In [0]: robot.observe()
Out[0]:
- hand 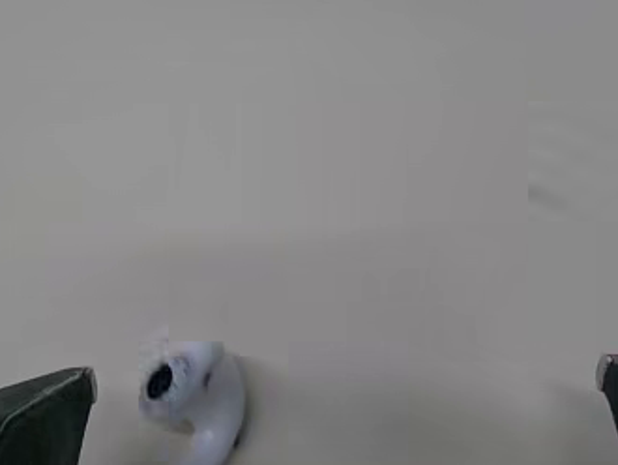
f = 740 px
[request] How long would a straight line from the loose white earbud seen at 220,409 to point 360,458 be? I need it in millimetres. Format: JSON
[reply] {"result_mm": 25}
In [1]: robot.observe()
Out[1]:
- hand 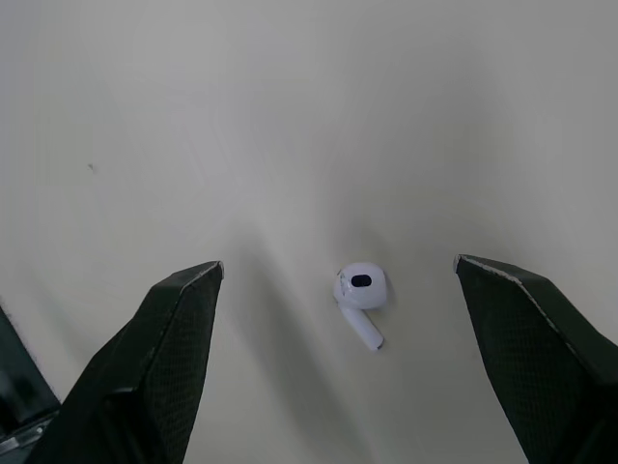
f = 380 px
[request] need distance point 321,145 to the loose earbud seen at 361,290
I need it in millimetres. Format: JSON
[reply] {"result_mm": 51}
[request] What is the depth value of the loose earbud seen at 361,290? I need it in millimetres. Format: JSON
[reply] {"result_mm": 131}
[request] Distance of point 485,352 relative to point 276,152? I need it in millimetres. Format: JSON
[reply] {"result_mm": 86}
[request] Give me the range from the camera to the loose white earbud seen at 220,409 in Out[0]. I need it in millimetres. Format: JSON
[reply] {"result_mm": 116}
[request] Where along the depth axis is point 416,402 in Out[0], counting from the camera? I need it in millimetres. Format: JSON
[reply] {"result_mm": 123}
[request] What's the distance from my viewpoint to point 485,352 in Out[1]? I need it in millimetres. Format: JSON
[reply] {"result_mm": 86}
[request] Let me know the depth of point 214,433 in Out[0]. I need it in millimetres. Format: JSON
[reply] {"result_mm": 115}
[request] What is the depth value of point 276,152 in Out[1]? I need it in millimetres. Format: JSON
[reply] {"result_mm": 127}
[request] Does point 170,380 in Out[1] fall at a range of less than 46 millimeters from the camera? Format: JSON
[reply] {"result": false}
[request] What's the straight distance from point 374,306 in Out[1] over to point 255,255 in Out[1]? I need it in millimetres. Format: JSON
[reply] {"result_mm": 46}
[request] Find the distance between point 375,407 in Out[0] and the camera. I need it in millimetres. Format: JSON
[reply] {"result_mm": 122}
